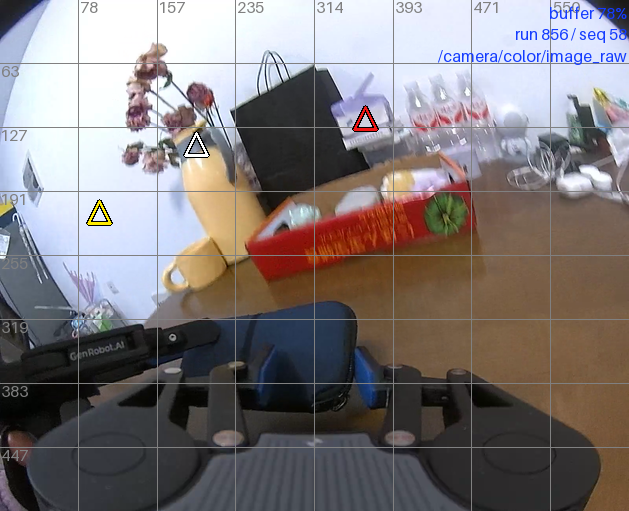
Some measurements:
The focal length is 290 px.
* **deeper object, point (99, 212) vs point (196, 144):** point (99, 212)
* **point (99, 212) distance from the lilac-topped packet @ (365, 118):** 51.4in
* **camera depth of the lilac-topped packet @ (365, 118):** 18.6in
